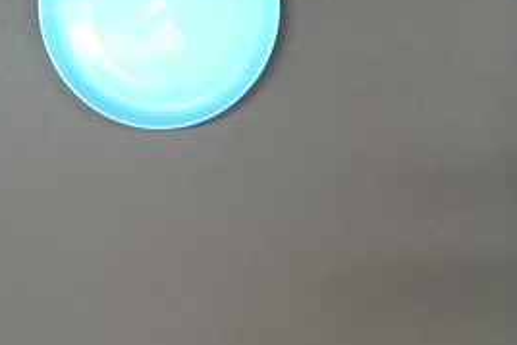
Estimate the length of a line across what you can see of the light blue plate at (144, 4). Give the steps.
True size ≈ 18.3 cm
Edge pixels: (39, 4), (278, 4)
Size in the image = 278 - 39 = 239 px
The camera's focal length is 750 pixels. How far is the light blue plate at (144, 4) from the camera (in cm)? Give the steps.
Distance from the camera = focal length * true size / size in the image = 750 * 18.3 / 239 = 57.4 cm
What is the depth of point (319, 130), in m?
0.597
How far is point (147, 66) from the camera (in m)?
0.588
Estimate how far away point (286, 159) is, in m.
0.601
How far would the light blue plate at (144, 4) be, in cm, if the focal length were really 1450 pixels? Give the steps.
Distance from the camera = focal length * true size / size in the image = 1450 * 18.3 / 239 = 111.0 cm
